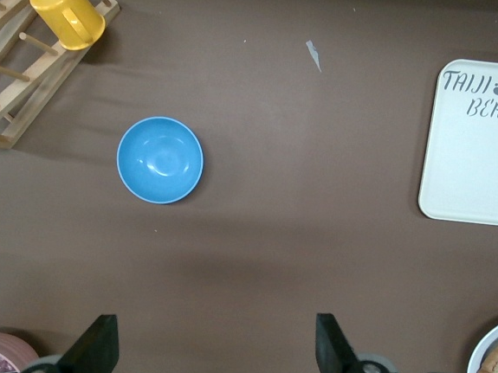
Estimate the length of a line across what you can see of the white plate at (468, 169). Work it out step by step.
True size ≈ 26.5 cm
Opposite edges: (465, 221), (481, 61)
Size in the image = sqrt((481 - 465)^2 + (221 - 61)^2) = 161 px
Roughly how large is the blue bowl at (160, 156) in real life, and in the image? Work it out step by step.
True size ≈ 13.7 cm
Opposite edges: (160, 117), (160, 203)
Size in the image = 203 - 117 = 86 px
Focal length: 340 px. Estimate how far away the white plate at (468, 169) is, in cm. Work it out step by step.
Depth = focal length * true size / size in the image = 340 * 26.5 / 161 = 56.0 cm
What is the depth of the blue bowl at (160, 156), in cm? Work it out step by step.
Depth = focal length * true size / size in the image = 340 * 13.7 / 86 = 54.2 cm
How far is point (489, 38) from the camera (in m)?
0.543
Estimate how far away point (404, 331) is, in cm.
59.9
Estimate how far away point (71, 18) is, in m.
0.449
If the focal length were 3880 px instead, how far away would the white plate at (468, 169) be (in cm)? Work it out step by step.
Depth = focal length * true size / size in the image = 3880 * 26.5 / 161 = 638.6 cm
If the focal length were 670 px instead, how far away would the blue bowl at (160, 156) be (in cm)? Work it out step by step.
Depth = focal length * true size / size in the image = 670 * 13.7 / 86 = 106.7 cm
